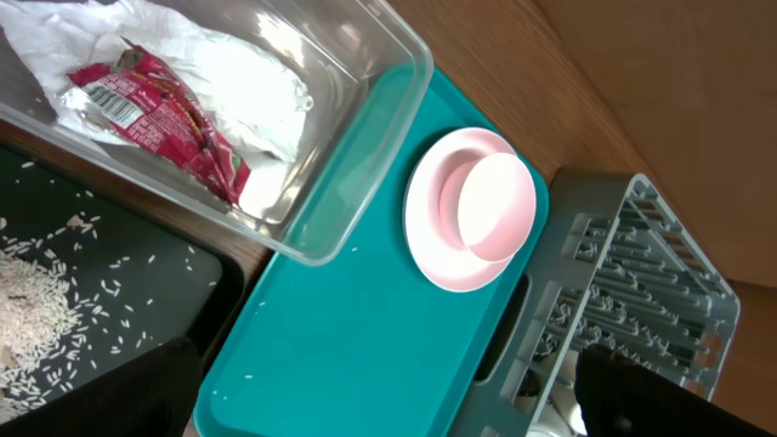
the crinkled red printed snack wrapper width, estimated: 4.8 centimetres
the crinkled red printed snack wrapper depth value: 24.6 centimetres
